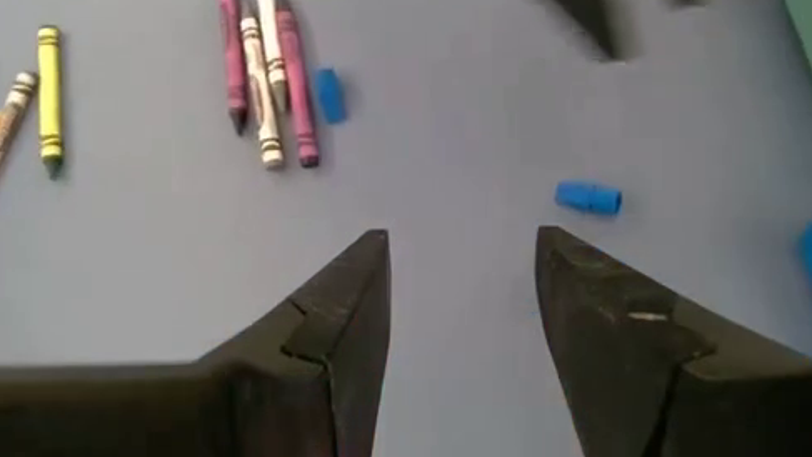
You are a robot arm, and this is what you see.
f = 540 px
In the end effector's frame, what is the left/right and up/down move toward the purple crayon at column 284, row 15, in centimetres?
left 7.2 cm / up 3.3 cm
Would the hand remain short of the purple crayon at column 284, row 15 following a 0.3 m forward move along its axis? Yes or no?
no
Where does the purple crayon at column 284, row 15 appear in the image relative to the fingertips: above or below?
above
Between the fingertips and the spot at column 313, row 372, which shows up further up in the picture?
the fingertips
